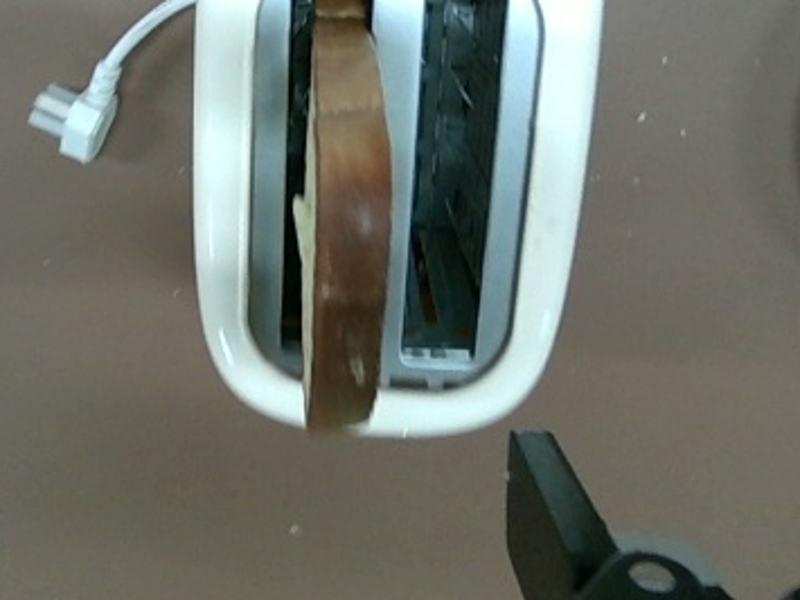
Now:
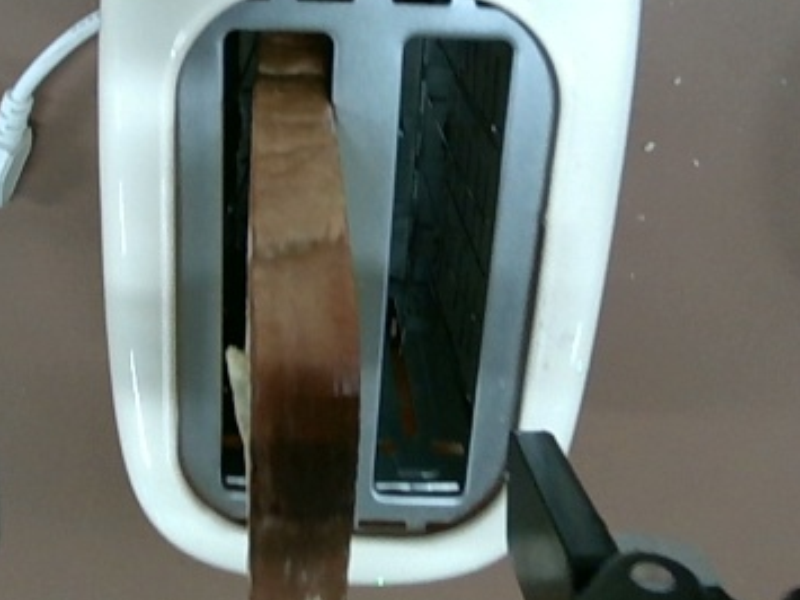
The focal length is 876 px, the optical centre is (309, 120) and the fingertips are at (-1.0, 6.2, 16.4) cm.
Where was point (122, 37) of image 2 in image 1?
out of view
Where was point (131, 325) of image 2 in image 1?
[214, 210]
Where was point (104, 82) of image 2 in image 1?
[202, 9]
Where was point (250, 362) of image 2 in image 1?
[316, 181]
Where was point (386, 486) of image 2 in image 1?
[412, 350]
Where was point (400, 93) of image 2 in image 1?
[422, 29]
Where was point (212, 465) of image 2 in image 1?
[275, 331]
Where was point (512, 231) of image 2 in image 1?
[510, 135]
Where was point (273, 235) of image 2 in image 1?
[330, 104]
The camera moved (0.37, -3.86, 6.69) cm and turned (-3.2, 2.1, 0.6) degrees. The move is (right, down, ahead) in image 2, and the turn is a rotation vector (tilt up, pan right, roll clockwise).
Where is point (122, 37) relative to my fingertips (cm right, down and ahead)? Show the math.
Match in image 1: out of view, so can't triangulate
Depth by eye ≈ 20.0 cm
Right of the camera = (x - centre x) * depth / focal length = (122 - 309) * 20.0 / 876 = -4.3 cm
Down from the camera = (y - centre y) * depth / focal length = (37 - 120) * 20.0 / 876 = -1.9 cm
From the fingertips = (right, down, depth) - fingertips = (-4.3, -1.9, 20.0) - (-1.0, 6.2, 16.4) = (-3.3, -8.1, 3.6) cm
Between the fingers? no
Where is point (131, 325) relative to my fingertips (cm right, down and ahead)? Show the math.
Match in image 1: (214, 210)
Lens distortion: small
With the camera's turn undone = (214, 210) rotated by (3.2, -2.1, -0.6) degrees = (183, 162)
Shift in y = 162 - 325 = -163 px
Pixels from centre = 162 - 120 = 42 px
Depth = (focal length * move down - pixels from centre * move ahead) / shift = (876 * (-3.86) - 42 * 6.69) / (-163) = (-3381.36 - 280.98) / (-163) = -3662.34 / (-163) = 22.5 cm
Right of the camera = (x - centre x) * depth / focal length = (131 - 309) * 22.5 / 876 = -4.6 cm
Down from the camera = (y - centre y) * depth / focal length = (325 - 120) * 22.5 / 876 = 5.3 cm
From the fingertips = (right, down, depth) - fingertips = (-4.6, 5.3, 22.5) - (-1.0, 6.2, 16.4) = (-3.6, -0.9, 6.1) cm
Between the fingers? no
